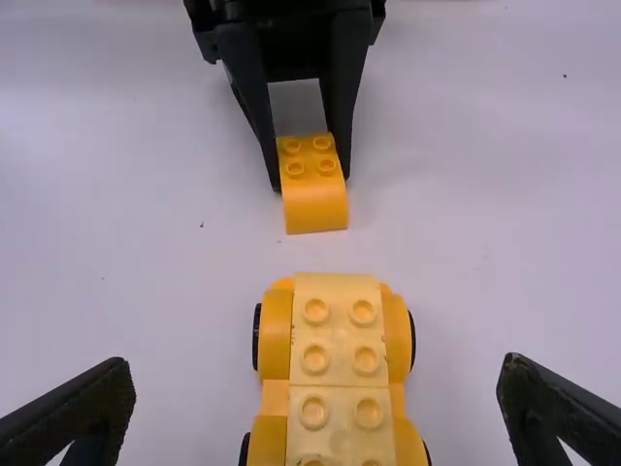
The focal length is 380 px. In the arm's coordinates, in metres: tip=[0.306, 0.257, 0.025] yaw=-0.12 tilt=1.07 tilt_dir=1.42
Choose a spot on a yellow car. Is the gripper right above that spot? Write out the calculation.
Yellow car: pixel (335, 335)
Spot straight below the gripper: (310, 400)
Offset right in the picture: about 0.009 m
Offset up in the picture: about 0.020 m
Picture right, in the arm's axes = (cos(yaw), sin(yaw)) = (cos(-0.12), sin(-0.12)) = (0.993, -0.120)
Picture up, in the arm's axes = (-sin(yaw), cos(yaw)) = (0.120, 0.993)
Move = offset right * picture right + offset up * picture up = 0.009 * (0.993, -0.120) + 0.020 * (0.120, 0.993) = (0.011, 0.019) m
New position = tip + move = (0.306, 0.257) + (0.011, 0.019) = (0.317, 0.276) m
Length of the move = sqrt(0.011^2 + 0.019^2) = 0.022 m
Lined up (within 0.02 m)? 0.022 >= 0.02, so no
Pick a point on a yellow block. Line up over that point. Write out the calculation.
Yellow block: pixel (311, 174)
Spot straight below the gripper: (310, 400)
Offset right in the picture: about 0.002 m
Offset up in the picture: about 0.111 m
Picture right, in the arm's axes = (cos(yaw), sin(yaw)) = (cos(-0.12), sin(-0.12)) = (0.993, -0.120)
Picture up, in the arm's axes = (-sin(yaw), cos(yaw)) = (0.120, 0.993)
Move = offset right * picture right + offset up * picture up = 0.002 * (0.993, -0.120) + 0.111 * (0.120, 0.993) = (0.015, 0.110) m
New position = tip + move = (0.306, 0.257) + (0.015, 0.110) = (0.321, 0.367) m
Length of the move = sqrt(0.015^2 + 0.110^2) = 0.111 m
Lined up before the move (within 0.02 m)? 0.111 >= 0.02, so no
